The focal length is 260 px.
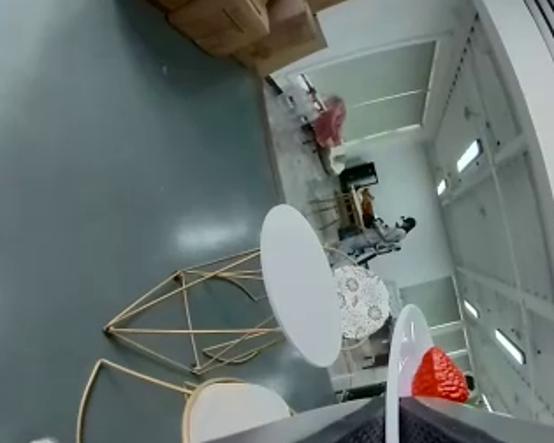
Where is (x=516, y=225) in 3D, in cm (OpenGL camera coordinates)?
(292.1, 6.6, -242.4)

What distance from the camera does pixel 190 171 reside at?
4.970ft

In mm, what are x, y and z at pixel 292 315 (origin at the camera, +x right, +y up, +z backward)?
(29, -226, -633)

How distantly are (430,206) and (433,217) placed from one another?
270 millimetres

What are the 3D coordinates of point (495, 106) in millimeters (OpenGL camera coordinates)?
(2444, 1570, -2422)

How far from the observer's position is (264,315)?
163.1 cm

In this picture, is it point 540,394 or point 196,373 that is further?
point 540,394

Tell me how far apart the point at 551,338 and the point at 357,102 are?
4.953 m

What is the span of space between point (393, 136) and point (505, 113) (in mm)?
3802

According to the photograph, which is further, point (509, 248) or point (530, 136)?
point (509, 248)

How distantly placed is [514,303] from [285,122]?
455.6 centimetres

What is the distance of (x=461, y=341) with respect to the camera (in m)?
4.907

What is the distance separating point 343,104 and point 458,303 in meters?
5.092

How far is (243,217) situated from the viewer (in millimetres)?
1864

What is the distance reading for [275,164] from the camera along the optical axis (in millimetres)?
2933

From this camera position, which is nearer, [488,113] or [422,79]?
[488,113]

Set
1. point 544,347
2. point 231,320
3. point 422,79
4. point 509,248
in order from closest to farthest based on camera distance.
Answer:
point 231,320
point 544,347
point 509,248
point 422,79

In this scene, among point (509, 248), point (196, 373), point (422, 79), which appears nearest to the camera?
point (196, 373)

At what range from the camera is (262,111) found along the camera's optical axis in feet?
9.073

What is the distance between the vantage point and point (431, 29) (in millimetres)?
2730

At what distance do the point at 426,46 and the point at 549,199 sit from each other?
9.596 ft

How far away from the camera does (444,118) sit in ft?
14.935

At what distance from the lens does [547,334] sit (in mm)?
1840
